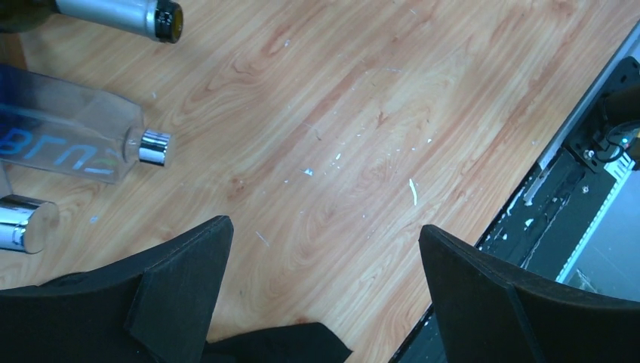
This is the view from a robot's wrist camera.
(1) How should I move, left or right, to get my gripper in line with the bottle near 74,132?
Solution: The answer is left.
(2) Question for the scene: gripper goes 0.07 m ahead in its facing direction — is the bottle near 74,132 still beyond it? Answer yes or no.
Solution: Yes.
